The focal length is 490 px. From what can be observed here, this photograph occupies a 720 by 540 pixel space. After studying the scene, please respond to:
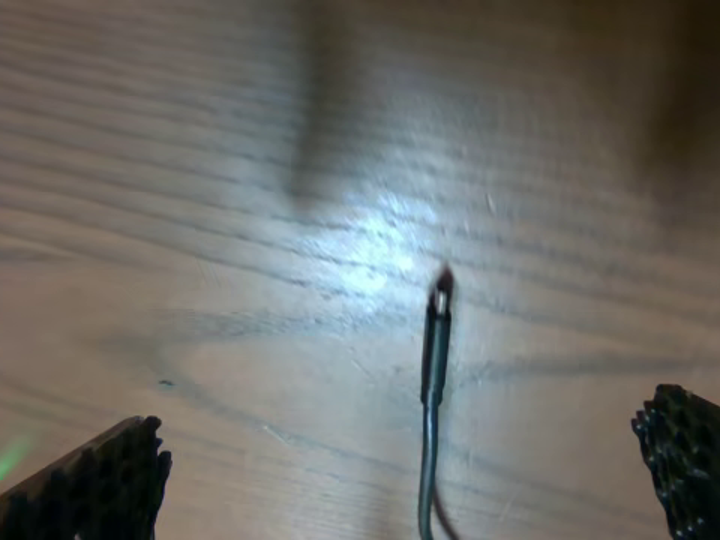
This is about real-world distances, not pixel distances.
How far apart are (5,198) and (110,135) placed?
0.045 metres

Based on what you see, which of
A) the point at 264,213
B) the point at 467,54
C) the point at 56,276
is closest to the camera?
the point at 467,54

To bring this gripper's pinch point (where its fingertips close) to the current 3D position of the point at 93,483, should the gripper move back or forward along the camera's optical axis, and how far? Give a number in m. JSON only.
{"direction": "back", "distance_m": 0.020}

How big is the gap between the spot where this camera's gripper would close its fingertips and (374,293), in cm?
5.4

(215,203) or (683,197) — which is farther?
(215,203)

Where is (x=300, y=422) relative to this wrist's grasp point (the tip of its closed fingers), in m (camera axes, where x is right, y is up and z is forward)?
(-0.025, -0.021, 0.082)

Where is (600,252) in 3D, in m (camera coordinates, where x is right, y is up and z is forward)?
(0.062, 0.004, 0.122)

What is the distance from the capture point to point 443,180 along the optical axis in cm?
12.0

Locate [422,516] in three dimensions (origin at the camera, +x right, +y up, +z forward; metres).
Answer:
(0.025, -0.098, 0.191)

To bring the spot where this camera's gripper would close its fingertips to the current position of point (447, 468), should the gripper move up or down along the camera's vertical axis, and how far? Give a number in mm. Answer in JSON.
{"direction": "down", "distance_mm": 38}

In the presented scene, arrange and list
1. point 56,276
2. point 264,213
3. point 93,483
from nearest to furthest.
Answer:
point 93,483 < point 264,213 < point 56,276

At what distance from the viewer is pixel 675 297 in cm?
12.5

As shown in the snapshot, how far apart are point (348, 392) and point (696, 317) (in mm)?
106

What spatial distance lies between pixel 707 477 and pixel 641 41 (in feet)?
0.271

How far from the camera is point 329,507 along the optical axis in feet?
0.668

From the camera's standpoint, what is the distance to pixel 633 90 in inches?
3.99

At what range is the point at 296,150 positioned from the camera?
0.400 ft

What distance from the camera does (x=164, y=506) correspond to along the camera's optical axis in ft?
0.742

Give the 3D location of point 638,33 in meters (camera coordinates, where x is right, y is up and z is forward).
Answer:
(0.057, 0.048, 0.096)

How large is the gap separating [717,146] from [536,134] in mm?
40

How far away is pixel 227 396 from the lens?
177 mm

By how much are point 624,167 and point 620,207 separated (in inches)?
0.41

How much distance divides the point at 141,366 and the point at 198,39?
11.6 cm

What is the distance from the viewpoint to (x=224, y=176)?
0.129m

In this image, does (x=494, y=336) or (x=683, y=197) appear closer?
(x=683, y=197)

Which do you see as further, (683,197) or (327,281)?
(327,281)

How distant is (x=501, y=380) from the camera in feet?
0.492
